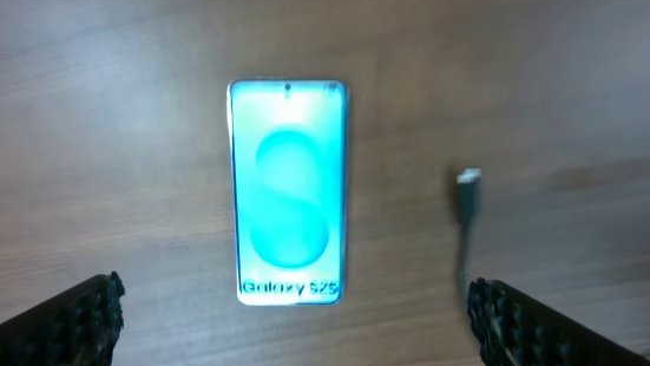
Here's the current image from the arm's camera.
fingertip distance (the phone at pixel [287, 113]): 14.5 cm
